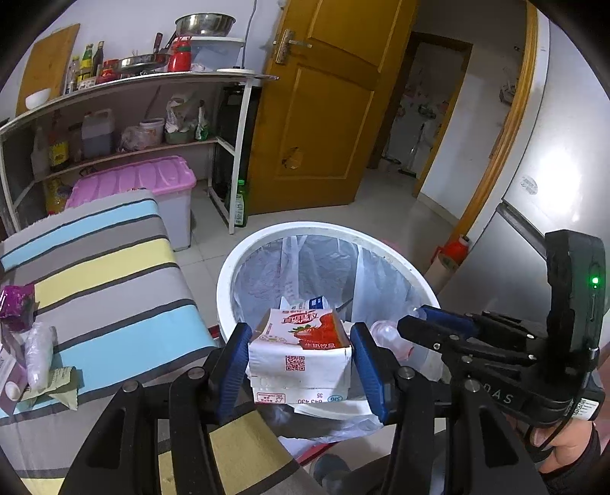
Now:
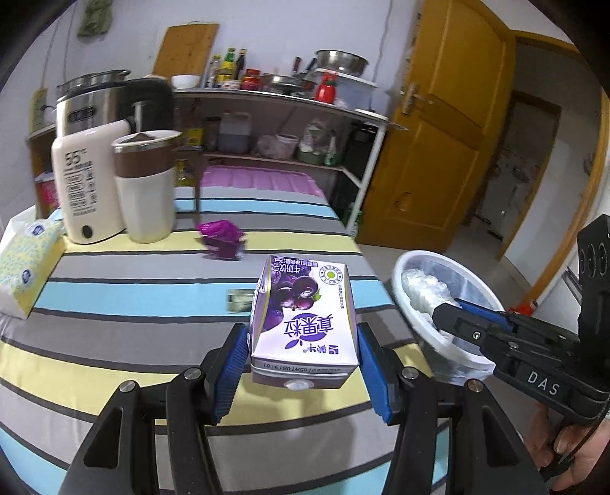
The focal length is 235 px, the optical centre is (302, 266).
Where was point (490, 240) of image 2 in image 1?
[403, 178]
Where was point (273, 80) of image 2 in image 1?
[123, 64]
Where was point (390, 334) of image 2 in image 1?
hidden
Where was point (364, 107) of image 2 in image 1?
[229, 66]
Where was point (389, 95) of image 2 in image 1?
[265, 50]
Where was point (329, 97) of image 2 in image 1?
[183, 64]
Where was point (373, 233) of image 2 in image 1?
[264, 200]
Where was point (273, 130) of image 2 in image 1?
[138, 118]
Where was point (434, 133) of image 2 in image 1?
[317, 79]
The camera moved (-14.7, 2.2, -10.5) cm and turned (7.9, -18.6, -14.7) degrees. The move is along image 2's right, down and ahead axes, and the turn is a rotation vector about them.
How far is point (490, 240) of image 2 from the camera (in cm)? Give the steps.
Same point in image 1: (403, 178)
Lens distortion: too large to triangulate
Estimated depth ~ 237.0 cm
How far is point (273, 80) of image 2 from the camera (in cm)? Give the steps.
Same point in image 1: (123, 64)
Lens distortion: too large to triangulate
Estimated depth ~ 70.2 cm
